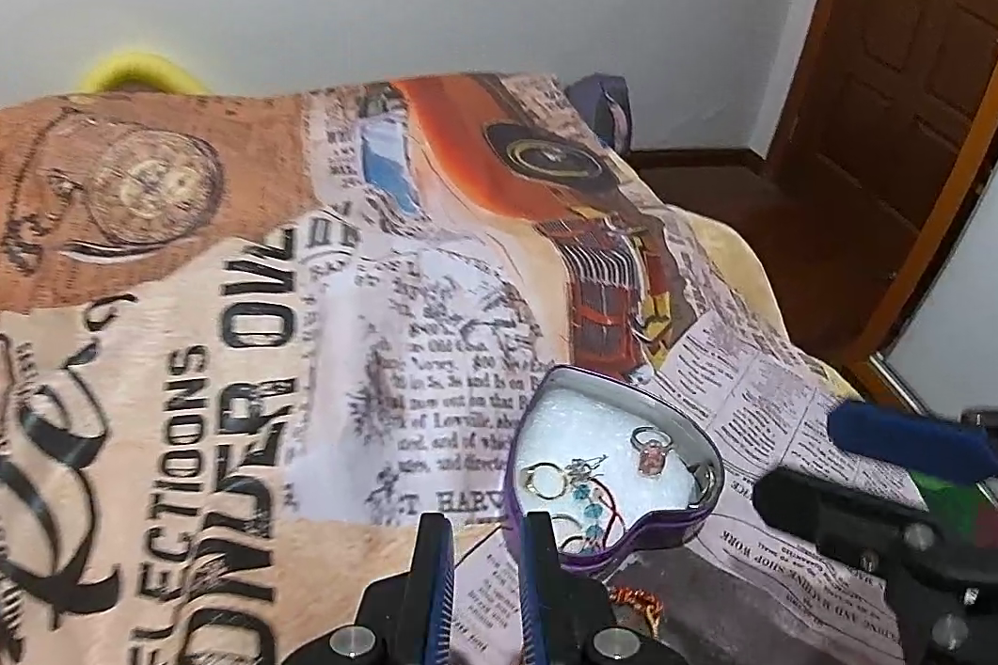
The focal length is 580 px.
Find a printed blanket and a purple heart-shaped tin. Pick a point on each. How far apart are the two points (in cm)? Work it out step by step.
Printed blanket: pixel (206, 392), depth ≈ 26.1 cm
Purple heart-shaped tin: pixel (654, 532), depth ≈ 24.2 cm
Difference in the image plane ≈ 22.0 cm
Depth difference = 26.1 - 24.2 = 1.9 cm
Straight-line distance = √(difference in the image plane² + depth difference²) = √(22.0² + 1.9²) = 22.1 cm
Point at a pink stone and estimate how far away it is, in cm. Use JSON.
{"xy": [652, 451], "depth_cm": 26.6}
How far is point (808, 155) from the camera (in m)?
1.75
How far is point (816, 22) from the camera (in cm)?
147.6
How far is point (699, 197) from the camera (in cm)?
178.5
